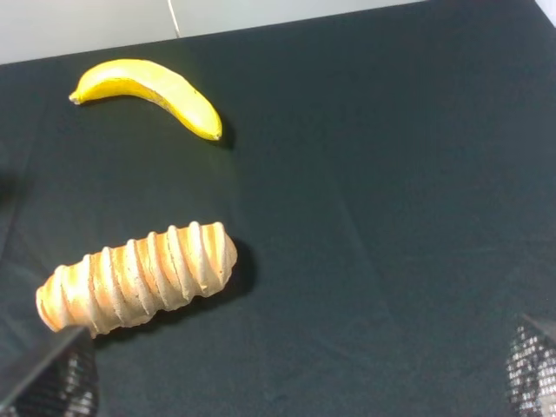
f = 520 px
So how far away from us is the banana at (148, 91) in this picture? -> 0.527 m from the camera.
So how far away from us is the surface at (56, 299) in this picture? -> 0.367 m from the camera.
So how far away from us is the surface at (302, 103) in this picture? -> 0.543 m from the camera.
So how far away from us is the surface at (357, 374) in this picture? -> 0.351 m from the camera.
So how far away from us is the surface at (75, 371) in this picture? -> 0.111 m from the camera.
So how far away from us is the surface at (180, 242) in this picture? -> 0.390 m from the camera.
